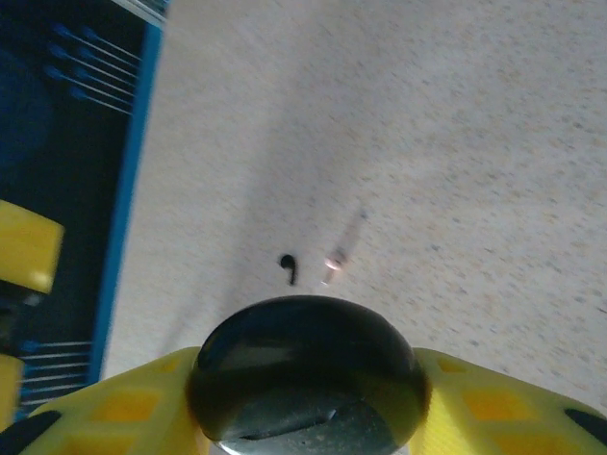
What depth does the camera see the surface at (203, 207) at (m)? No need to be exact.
Approximately 0.50 metres.
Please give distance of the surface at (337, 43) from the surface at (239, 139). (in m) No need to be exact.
Approximately 0.16 metres.
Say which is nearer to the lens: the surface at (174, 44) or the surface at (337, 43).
The surface at (337, 43).
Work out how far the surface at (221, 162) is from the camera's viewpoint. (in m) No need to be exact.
Approximately 0.49 metres.
